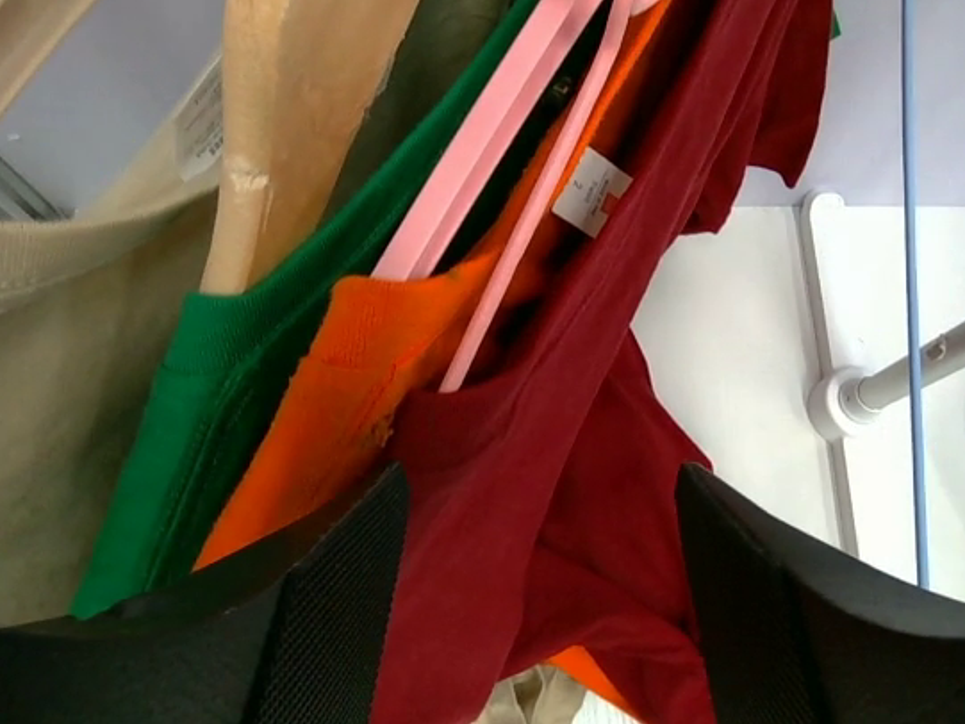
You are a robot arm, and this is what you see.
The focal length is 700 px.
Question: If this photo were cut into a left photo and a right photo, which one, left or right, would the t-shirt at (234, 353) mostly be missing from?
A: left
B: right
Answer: B

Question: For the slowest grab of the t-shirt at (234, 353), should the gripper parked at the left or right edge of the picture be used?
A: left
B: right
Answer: B

